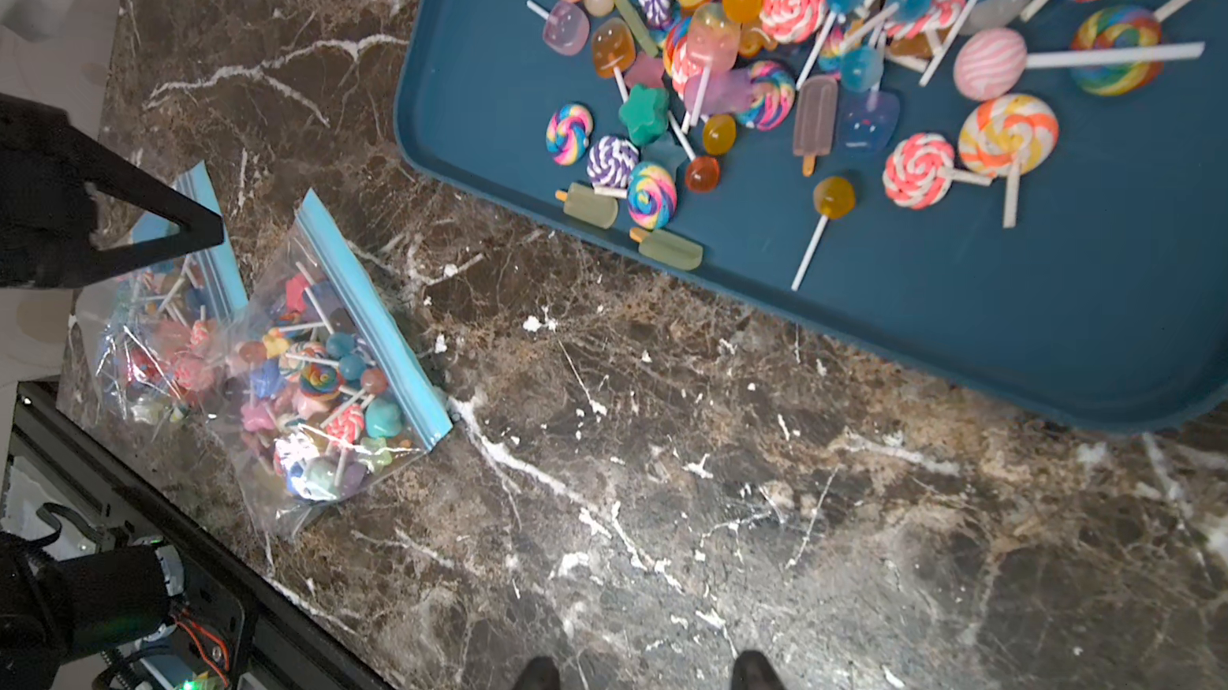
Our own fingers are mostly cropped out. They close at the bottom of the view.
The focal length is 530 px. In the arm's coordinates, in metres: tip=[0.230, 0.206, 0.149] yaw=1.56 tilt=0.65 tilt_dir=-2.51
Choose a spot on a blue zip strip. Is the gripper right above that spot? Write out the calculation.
Blue zip strip: pixel (349, 277)
Spot straight below the gripper: (782, 525)
Offset right in the image ≈ -0.241 m
Offset up in the image ≈ 0.113 m
Image right, in the arm's axes = (cos(yaw), sin(yaw)) = (cos(1.56), sin(1.56)) = (0.011, 1.000)
Image up, in the arm's axes = (-sin(yaw), cos(yaw)) = (-1.000, 0.011)
Move = offset right × image right + offset up × image up = -0.241 × (0.011, 1.000) + 0.113 × (-1.000, 0.011) = (-0.116, -0.240) m
New position = tip + move = (0.230, 0.206) + (-0.116, -0.240) = (0.114, -0.034) m
Length of the move = √((-0.116)² + (-0.240)²) = 0.267 m
Lined up (within 0.02 m)? 0.267 ≥ 0.02, so no
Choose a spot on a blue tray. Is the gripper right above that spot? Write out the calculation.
Blue tray: pixel (1106, 313)
Spot straight below the gripper: (782, 525)
Offset right in the image ≈ 0.107 m
Offset up in the image ≈ 0.076 m
Image right, in the arm's axes = (cos(yaw), sin(yaw)) = (cos(1.56), sin(1.56)) = (0.011, 1.000)
Image up, in the arm's axes = (-sin(yaw), cos(yaw)) = (-1.000, 0.011)
Move = offset right × image right + offset up × image up = 0.107 × (0.011, 1.000) + 0.076 × (-1.000, 0.011) = (-0.075, 0.108) m
New position = tip + move = (0.230, 0.206) + (-0.075, 0.108) = (0.155, 0.314) m
Length of the move = √((-0.075)² + 0.108²) = 0.131 m
Lined up (within 0.02 m)? 0.131 ≥ 0.02, so no
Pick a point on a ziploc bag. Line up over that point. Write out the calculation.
Ziploc bag: pixel (334, 412)
Spot straight below the gripper: (782, 525)
Offset right in the image ≈ -0.245 m
Offset up in the image ≈ 0.041 m
Image right, in the arm's axes = (cos(yaw), sin(yaw)) = (cos(1.56), sin(1.56)) = (0.011, 1.000)
Image up, in the arm's axes = (-sin(yaw), cos(yaw)) = (-1.000, 0.011)
Move = offset right × image right + offset up × image up = -0.245 × (0.011, 1.000) + 0.041 × (-1.000, 0.011) = (-0.044, -0.245) m
New position = tip + move = (0.230, 0.206) + (-0.044, -0.245) = (0.186, -0.039) m
Length of the move = √((-0.044)² + (-0.245)²) = 0.249 m
Lined up to begin with (within 0.02 m)? 0.249 ≥ 0.02, so no
